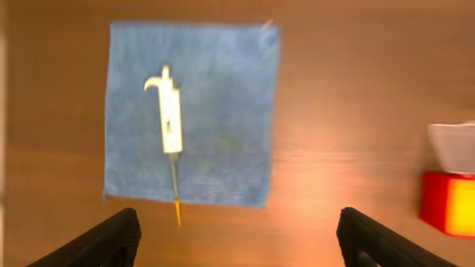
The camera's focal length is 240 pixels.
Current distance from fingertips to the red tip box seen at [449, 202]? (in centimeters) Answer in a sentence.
From the fingertips, the distance to the red tip box seen at [449, 202] comes to 39.7 cm.
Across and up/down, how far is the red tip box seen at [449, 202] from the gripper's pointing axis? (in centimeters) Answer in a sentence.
To center the red tip box seen at [449, 202] on the tool axis, the gripper moves 29.6 cm right and 16.3 cm down.
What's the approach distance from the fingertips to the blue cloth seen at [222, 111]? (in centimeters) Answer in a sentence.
Looking down the gripper's axis, the fingertips are behind the blue cloth seen at [222, 111] by 30.7 cm.
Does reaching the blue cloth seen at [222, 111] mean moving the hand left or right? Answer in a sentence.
Horizontally, the blue cloth seen at [222, 111] is offset from the gripper to the left.
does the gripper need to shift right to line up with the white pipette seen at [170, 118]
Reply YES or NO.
NO
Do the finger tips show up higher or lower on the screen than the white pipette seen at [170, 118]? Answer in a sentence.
The finger tips are lower in the frame.
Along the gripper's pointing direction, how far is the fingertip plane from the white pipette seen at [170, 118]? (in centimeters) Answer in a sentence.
The white pipette seen at [170, 118] lies ahead of the gripper tips, along the gripper axis, by 30.2 cm.
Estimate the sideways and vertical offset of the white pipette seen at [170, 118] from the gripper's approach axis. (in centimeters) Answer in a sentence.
To line the gripper up with the white pipette seen at [170, 118] in its own frame, it should move 12.5 cm left and 8.5 cm down.
